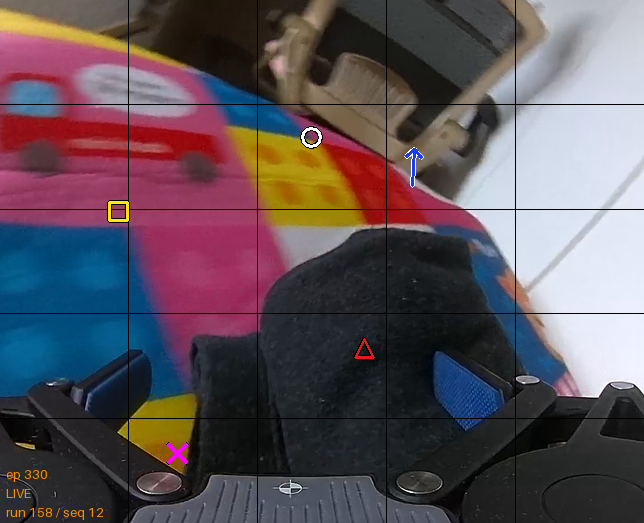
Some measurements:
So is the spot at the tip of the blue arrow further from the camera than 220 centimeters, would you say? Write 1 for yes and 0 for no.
0
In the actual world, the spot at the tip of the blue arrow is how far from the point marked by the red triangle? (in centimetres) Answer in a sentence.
The segment joining the spot at the tip of the blue arrow and the point marked by the red triangle has a length of 91.5 centimeters.
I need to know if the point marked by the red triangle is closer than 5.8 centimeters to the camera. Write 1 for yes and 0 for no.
0
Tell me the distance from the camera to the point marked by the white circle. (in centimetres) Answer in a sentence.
The scene depth at the point marked by the white circle is 39.7 centimeters.
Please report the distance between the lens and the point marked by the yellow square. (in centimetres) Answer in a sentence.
The scene depth at the point marked by the yellow square is 21.8 centimeters.
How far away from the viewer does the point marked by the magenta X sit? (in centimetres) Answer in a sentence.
The estimated depth of the point marked by the magenta X from the camera is 15.4 centimeters.
